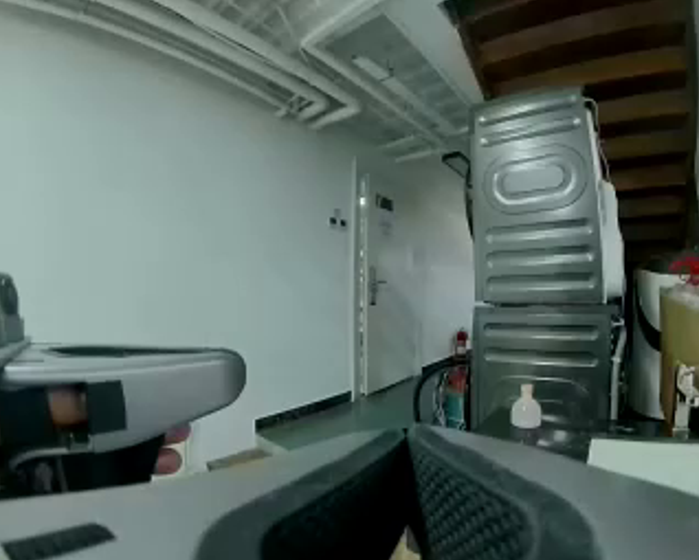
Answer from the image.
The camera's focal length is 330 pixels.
**I'd like the distance from the camera to point (201, 73).
1) 4.1 m
2) 1.9 m**
2)

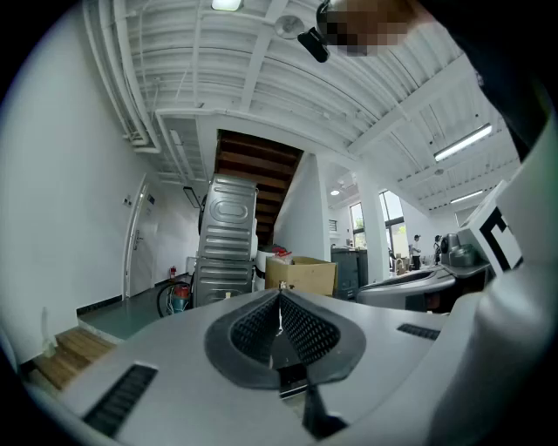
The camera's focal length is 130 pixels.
**I'd like the distance from the camera to point (261, 104).
1) 1.3 m
2) 0.9 m**
1)

